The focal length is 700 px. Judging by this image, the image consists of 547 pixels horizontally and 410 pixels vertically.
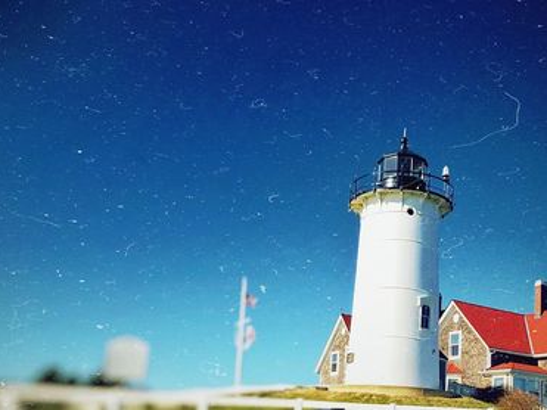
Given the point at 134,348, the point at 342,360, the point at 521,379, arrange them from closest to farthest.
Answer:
1. the point at 134,348
2. the point at 521,379
3. the point at 342,360

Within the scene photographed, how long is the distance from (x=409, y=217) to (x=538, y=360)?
36.6 feet

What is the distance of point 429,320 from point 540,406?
26.1ft

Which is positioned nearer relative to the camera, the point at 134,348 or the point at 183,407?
the point at 134,348

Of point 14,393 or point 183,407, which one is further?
point 183,407

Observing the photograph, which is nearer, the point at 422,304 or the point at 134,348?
the point at 134,348

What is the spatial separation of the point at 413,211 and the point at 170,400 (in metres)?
19.2

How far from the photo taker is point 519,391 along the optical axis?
2843cm

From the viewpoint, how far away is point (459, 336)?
32.0 metres

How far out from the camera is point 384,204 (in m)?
26.0

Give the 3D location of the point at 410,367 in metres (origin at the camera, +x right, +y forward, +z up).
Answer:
(4.77, 24.11, -5.67)

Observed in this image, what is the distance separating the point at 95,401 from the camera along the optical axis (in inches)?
275

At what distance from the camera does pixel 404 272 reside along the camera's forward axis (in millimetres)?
24812

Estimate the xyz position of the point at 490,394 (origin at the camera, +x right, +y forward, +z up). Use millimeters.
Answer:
(9041, 28812, -7906)

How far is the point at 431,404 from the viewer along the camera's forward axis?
72.6ft

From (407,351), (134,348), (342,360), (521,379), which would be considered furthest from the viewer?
(342,360)

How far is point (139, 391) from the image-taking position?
7.29m

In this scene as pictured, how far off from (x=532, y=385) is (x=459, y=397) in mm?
5663

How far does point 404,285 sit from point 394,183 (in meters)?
3.97

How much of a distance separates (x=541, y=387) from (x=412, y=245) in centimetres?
1020

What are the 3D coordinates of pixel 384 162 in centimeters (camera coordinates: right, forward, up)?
(432, 2711, 164)

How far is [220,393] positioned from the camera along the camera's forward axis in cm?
923

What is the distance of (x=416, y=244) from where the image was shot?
25.3 meters
